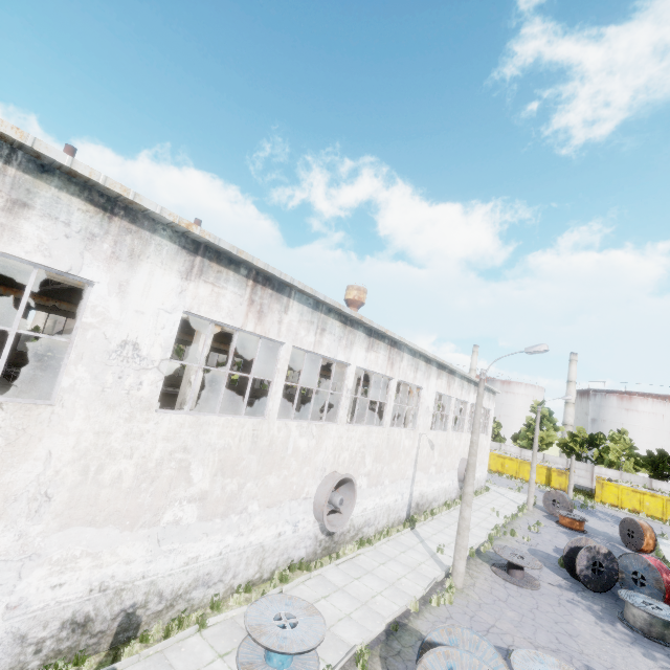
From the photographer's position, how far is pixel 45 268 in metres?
6.61

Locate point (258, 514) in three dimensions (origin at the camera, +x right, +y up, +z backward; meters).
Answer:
(-2.52, -5.88, -10.97)

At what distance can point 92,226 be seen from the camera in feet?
23.1

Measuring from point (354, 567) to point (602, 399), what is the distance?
80.5 meters

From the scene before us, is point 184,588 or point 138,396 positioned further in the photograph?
point 184,588

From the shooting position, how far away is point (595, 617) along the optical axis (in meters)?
13.4

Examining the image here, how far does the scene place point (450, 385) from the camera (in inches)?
969

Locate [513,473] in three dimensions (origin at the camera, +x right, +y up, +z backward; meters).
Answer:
(23.86, -18.54, -44.78)

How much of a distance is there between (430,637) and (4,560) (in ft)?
29.7

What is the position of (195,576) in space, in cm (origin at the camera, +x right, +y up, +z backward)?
(-389, -672, -933)

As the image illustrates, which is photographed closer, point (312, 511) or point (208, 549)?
point (208, 549)

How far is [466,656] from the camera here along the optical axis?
690 cm

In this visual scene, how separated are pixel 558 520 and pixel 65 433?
111ft

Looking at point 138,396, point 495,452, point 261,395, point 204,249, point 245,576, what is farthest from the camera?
point 495,452

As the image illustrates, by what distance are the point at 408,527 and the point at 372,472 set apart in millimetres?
5423

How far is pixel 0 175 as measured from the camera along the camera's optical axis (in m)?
5.94

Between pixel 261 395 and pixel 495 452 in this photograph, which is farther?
pixel 495 452

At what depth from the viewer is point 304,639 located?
8.00 metres

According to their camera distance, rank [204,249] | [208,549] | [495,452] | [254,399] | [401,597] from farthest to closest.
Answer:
[495,452] > [254,399] > [401,597] > [208,549] > [204,249]

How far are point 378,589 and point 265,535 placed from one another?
483 centimetres

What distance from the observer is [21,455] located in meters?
6.36

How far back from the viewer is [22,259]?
20.7 ft

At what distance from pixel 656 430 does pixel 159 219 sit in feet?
296
